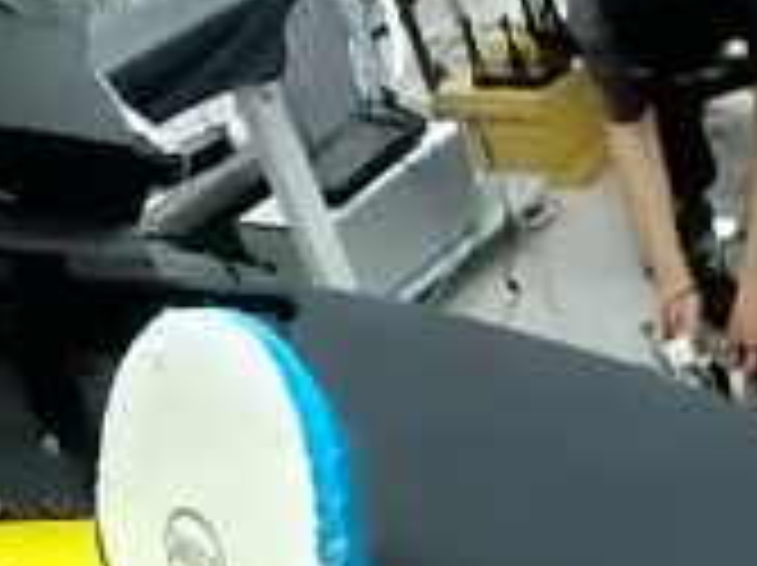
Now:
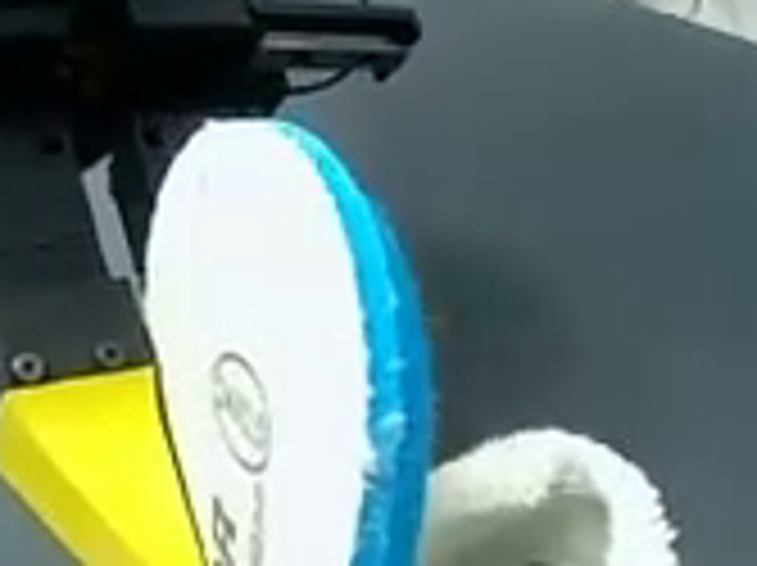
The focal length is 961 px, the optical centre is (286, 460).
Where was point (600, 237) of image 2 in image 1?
[437, 520]
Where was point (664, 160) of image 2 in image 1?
[492, 447]
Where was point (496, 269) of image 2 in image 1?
hidden
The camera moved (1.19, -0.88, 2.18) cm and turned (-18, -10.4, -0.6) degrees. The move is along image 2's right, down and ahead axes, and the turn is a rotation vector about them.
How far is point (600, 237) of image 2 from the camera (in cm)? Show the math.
In image 1: (437, 520)
Lens distortion: too large to triangulate
Depth ≈ 23.9 cm
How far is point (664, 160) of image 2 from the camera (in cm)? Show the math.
In image 1: (492, 447)
Lens distortion: too large to triangulate
Depth ≈ 24.3 cm
